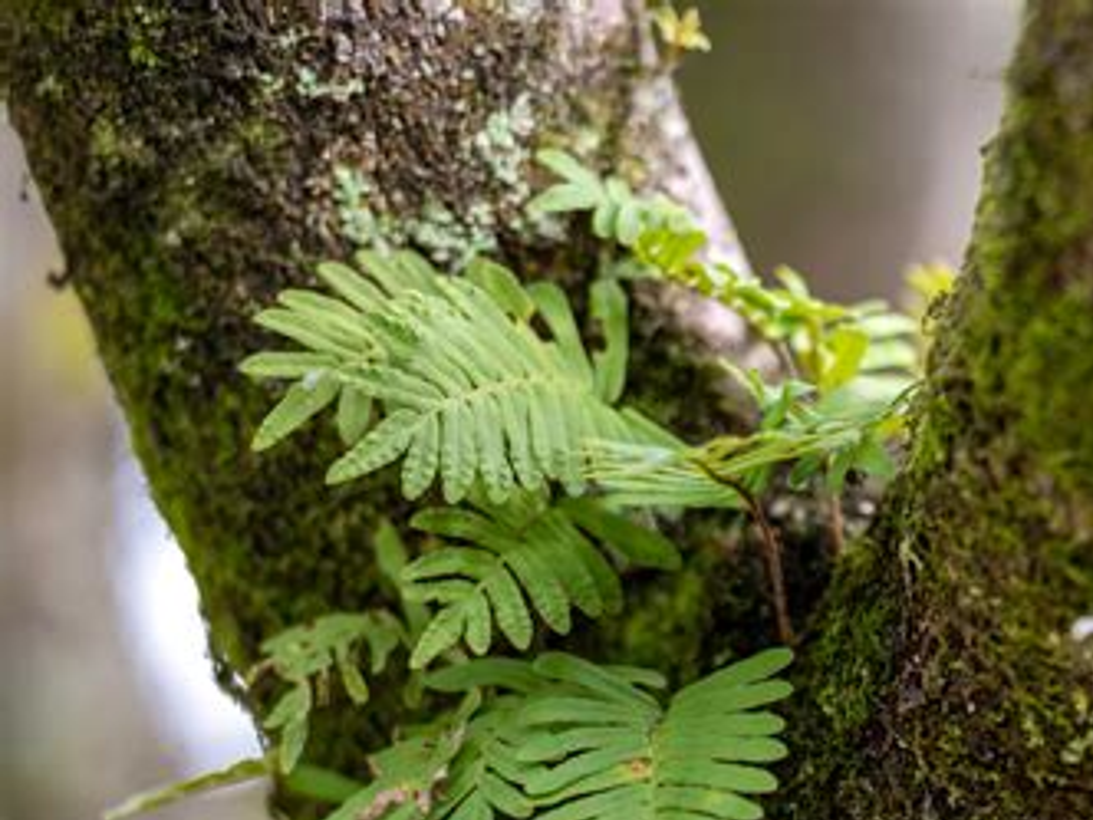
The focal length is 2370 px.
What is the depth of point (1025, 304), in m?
0.416
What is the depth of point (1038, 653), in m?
0.434
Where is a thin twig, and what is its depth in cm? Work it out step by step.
Location: (768, 558)
Edges: (722, 475), (795, 643)
Apparent size = √((795 - 722)² + (643 - 475)²) = 183 px
Real size ≈ 3.9 cm
Depth = focal length × real size / apparent size = 2370 × 3.9 / 183 = 50.5 cm
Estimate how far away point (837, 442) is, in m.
0.483
